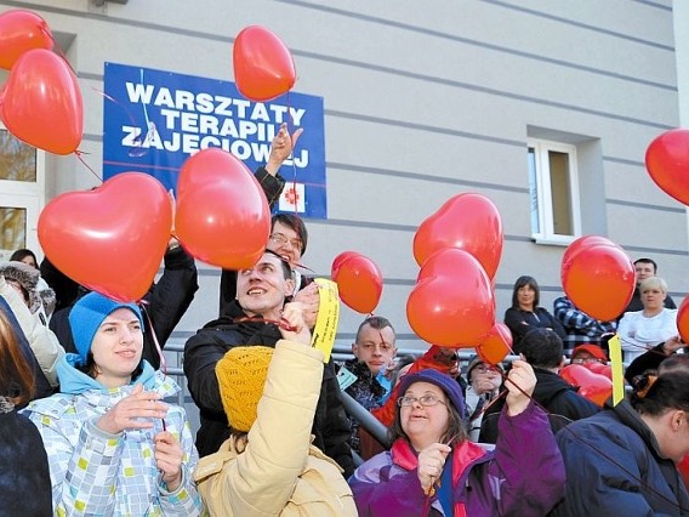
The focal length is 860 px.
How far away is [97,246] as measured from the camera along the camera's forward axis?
233 centimetres

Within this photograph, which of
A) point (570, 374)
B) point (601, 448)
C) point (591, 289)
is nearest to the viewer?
point (601, 448)

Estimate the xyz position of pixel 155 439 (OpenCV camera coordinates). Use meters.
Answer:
(-0.51, 0.49, 2.33)

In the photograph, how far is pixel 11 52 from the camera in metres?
3.60

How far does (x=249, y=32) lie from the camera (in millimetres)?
3681

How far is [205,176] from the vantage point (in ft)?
8.25

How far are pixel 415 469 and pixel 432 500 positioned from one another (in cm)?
15

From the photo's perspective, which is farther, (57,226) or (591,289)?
(591,289)

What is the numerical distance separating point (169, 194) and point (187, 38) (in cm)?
412

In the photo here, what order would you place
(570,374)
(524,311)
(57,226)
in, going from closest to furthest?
(57,226) < (570,374) < (524,311)

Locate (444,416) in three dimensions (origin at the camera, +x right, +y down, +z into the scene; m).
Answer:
(0.35, 0.55, 2.99)

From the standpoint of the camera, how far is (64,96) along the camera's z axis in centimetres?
292

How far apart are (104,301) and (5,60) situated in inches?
56.9

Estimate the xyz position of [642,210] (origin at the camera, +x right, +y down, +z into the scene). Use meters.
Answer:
(3.12, -0.50, 9.04)

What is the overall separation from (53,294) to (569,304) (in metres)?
4.61

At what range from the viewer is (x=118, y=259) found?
7.72 ft

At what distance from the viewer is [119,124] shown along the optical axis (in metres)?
5.98

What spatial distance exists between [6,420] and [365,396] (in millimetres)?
2687

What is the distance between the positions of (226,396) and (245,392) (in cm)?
8

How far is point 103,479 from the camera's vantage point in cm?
223

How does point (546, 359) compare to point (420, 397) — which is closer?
point (420, 397)

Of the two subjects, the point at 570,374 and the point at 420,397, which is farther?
the point at 570,374

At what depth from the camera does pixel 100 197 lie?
2404 millimetres
